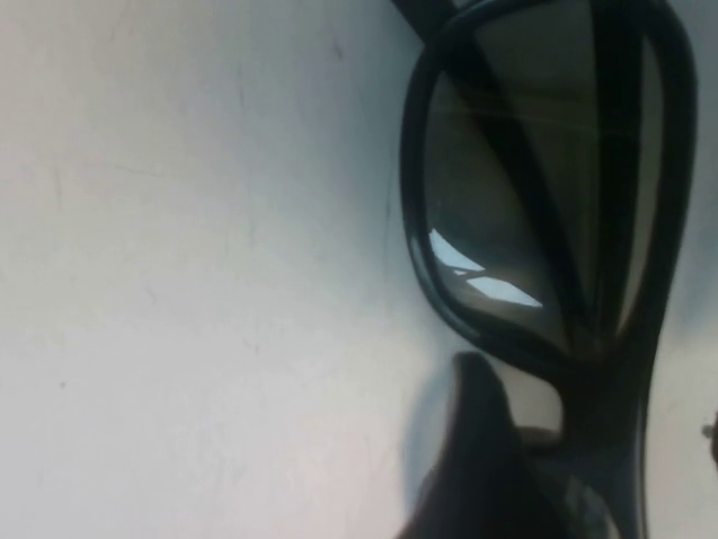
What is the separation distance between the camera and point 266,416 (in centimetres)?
14.9

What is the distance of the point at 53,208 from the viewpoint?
13.5 cm

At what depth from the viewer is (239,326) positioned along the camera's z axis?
14.3cm

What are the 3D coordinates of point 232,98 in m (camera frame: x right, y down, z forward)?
(-0.024, -0.032, 0.130)

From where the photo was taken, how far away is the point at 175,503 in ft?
0.506

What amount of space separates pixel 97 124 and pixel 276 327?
0.053 m

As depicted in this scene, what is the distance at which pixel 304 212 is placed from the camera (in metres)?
0.136

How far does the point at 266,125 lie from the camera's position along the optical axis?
5.18 inches

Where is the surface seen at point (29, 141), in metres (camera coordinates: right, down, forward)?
(-0.063, -0.024, 0.132)

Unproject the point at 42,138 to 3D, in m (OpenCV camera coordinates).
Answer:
(-0.060, -0.025, 0.132)

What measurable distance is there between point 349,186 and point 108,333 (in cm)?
5.9

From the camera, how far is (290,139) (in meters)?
0.132

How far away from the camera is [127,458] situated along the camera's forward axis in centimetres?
15.1

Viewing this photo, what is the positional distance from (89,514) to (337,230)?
8.6 cm

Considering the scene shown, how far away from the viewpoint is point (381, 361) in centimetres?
14.6

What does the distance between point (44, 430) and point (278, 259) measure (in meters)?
0.064

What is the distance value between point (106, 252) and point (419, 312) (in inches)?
2.54

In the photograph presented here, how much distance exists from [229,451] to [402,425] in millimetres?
39
